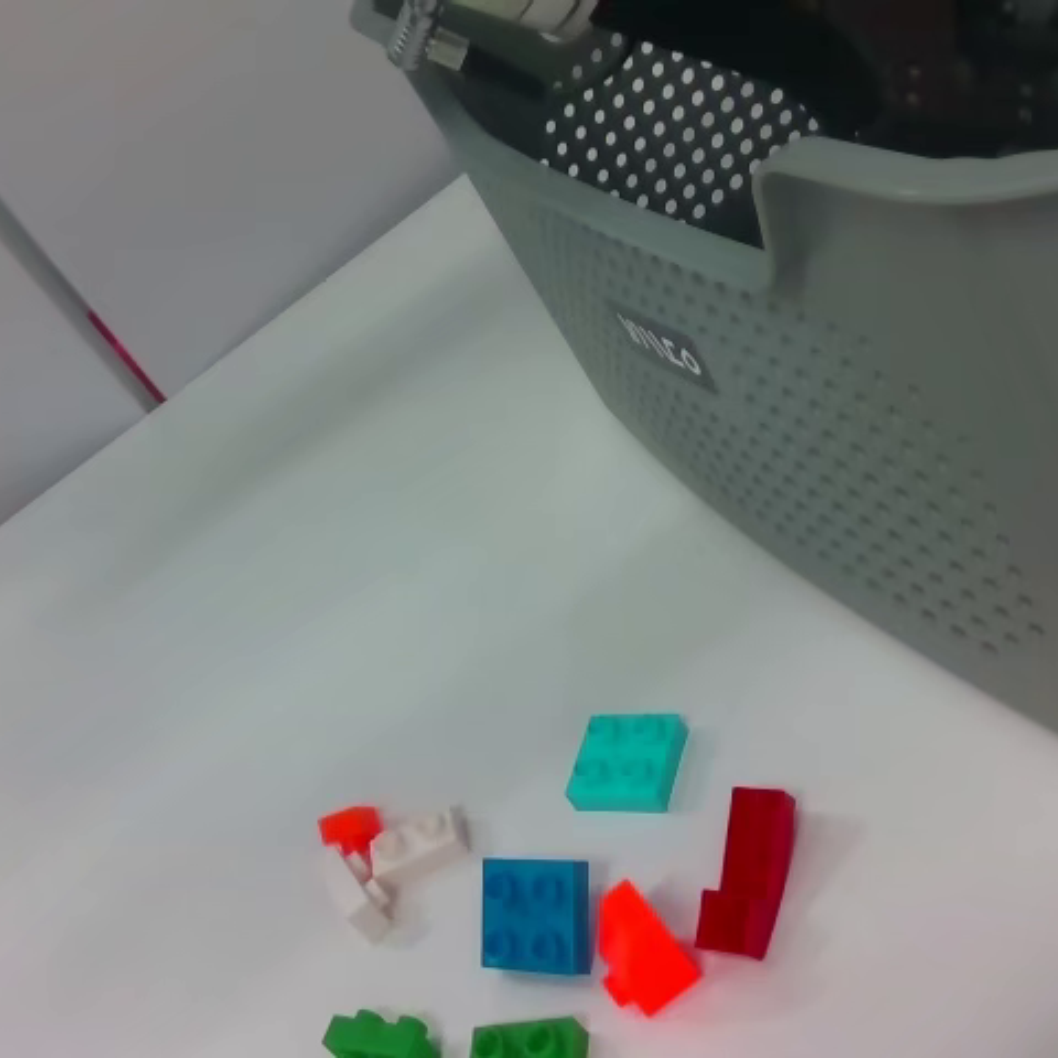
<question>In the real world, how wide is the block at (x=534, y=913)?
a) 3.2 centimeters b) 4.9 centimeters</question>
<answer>a</answer>
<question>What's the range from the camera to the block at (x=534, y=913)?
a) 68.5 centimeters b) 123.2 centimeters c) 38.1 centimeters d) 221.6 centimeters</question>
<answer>c</answer>
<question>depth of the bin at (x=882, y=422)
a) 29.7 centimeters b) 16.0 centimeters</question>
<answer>a</answer>
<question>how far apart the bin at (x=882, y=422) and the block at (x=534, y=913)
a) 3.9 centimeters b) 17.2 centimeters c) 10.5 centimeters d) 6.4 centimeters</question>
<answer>b</answer>
